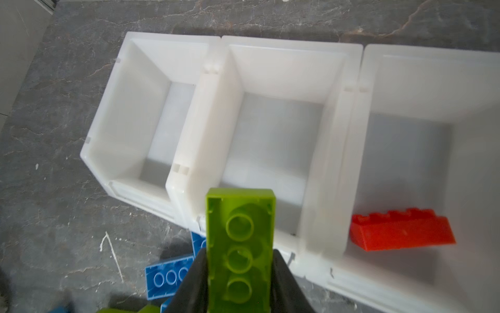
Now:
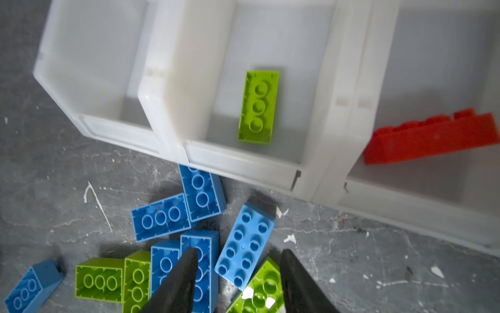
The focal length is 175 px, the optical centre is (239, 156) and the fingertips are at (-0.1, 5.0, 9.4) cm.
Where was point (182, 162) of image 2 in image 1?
[194, 230]
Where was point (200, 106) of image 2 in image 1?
[212, 181]
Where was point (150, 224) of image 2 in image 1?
[162, 282]
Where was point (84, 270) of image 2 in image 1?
out of view
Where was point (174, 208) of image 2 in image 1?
[183, 269]
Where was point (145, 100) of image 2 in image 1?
[171, 189]
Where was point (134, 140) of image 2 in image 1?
[154, 206]
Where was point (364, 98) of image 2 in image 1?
[340, 215]
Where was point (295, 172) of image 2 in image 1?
[290, 253]
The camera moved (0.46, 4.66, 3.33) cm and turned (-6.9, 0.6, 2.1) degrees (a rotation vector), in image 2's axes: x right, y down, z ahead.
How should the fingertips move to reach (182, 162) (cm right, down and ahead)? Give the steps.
Match in image 1: (194, 230)
Lens distortion: small, but non-square pixels can throw off triangulation
Depth: about 15.8 cm
Right of the camera = (x - centre x) * depth / focal length = (182 - 239) * 15.8 / 175 = -5.1 cm
Down from the camera = (y - centre y) * depth / focal length = (162 - 156) * 15.8 / 175 = 0.5 cm
Offset = (right, down, depth) - fingertips = (-5.1, 0.5, 15.8) - (-0.1, 5.0, 9.4) = (-5.0, -4.5, 6.4) cm
Would closing now pinch that exact spot? no
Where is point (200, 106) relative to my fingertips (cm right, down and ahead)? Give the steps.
Match in image 1: (212, 181)
Lens distortion: small, but non-square pixels can throw off triangulation
Depth: about 15.9 cm
Right of the camera: about -3.5 cm
Down from the camera: about -4.3 cm
Offset = (right, down, depth) - fingertips = (-3.5, -4.3, 15.9) - (-0.1, 5.0, 9.4) = (-3.4, -9.3, 6.5) cm
Would closing now pinch that exact spot? no
